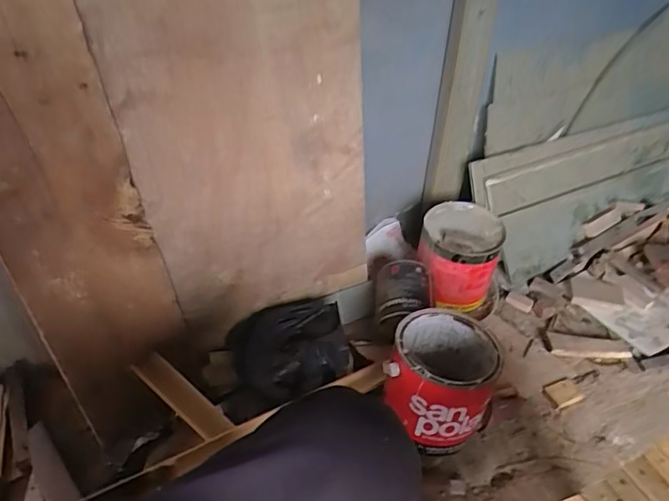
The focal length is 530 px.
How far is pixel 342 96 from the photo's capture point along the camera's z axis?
86.9 cm

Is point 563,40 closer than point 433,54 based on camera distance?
No

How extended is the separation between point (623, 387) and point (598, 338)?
0.354 ft

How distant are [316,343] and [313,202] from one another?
23.6cm

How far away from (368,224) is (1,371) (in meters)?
0.720

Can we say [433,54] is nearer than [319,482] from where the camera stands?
No

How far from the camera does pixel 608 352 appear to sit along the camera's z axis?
0.953 metres

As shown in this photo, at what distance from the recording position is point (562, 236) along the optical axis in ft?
3.702

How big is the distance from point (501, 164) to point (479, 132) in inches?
3.16

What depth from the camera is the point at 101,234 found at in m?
0.682

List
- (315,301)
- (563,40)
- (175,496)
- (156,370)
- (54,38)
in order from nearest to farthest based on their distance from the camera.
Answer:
(175,496), (54,38), (156,370), (315,301), (563,40)

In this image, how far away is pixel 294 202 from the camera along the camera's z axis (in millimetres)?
870

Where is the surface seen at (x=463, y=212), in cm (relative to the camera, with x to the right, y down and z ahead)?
(25.2, -7.4, 102.1)

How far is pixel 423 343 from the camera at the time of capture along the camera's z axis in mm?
833

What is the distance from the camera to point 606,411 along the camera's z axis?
0.871 metres

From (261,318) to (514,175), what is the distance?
23.78 inches

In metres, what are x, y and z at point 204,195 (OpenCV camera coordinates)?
(-0.198, -0.084, 0.801)

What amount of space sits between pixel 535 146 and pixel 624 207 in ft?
0.887

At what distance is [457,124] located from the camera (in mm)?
1049

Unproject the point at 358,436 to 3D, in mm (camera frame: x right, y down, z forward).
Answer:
(16, 120, 340)

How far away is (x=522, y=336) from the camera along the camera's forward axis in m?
0.982

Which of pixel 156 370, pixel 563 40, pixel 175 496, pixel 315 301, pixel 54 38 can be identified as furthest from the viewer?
pixel 563 40
